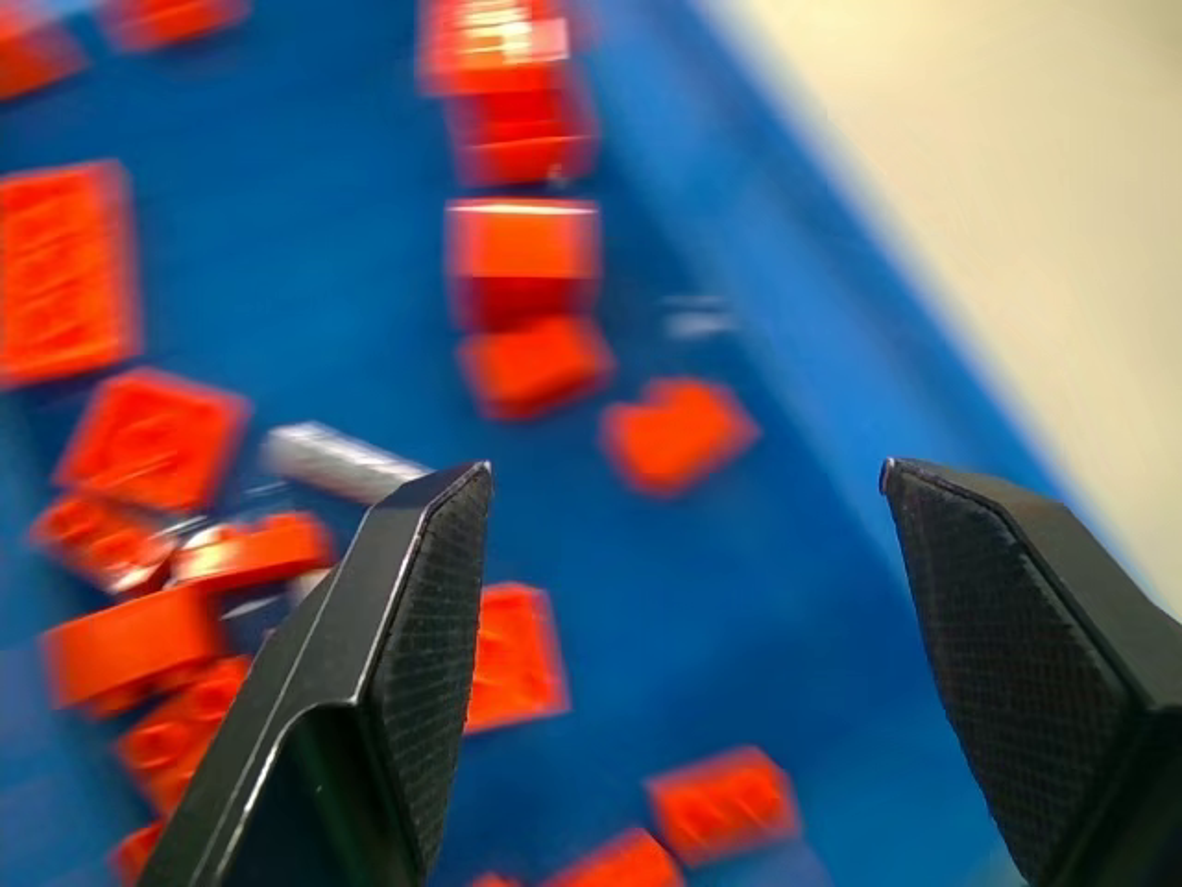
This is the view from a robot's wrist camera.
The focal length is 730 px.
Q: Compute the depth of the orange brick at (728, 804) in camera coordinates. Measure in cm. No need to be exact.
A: 16 centimeters.
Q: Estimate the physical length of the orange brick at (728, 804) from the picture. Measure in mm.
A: It measures roughly 30 millimeters.
